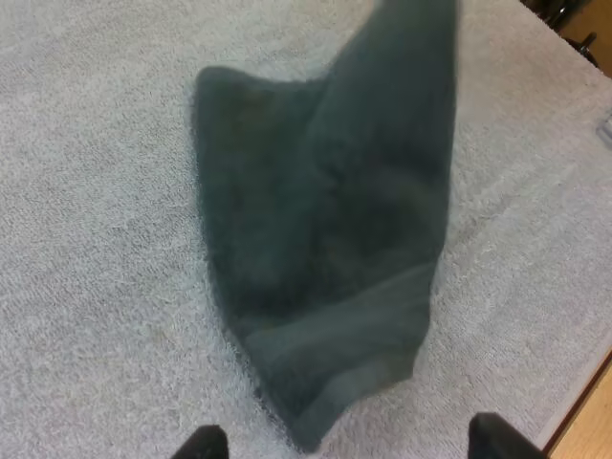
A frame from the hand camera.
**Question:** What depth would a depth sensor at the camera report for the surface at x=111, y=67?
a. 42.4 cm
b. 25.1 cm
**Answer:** a

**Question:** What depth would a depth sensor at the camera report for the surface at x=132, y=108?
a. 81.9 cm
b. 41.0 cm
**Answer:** b

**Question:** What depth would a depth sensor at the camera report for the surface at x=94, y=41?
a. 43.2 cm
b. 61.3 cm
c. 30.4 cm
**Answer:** a

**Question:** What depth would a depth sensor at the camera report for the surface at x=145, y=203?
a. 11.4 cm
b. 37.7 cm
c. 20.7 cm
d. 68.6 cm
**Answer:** b

